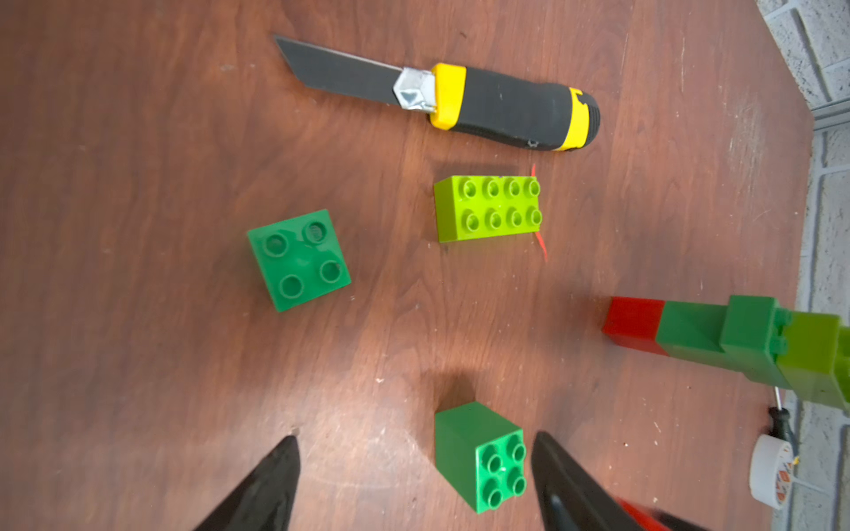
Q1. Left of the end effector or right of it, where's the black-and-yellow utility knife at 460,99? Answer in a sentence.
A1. To grasp the black-and-yellow utility knife at 460,99, the jaws have to slide right.

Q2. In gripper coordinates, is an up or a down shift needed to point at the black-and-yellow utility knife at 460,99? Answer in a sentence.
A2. In the tool frame, the vertical direction toward the black-and-yellow utility knife at 460,99 is up.

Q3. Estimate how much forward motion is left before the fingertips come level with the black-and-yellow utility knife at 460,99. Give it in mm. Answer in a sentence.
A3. The remaining forward travel before the fingers are even with the black-and-yellow utility knife at 460,99 is 118 mm.

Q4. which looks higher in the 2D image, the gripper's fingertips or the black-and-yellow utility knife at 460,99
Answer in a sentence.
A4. The black-and-yellow utility knife at 460,99 is higher in the 2D image.

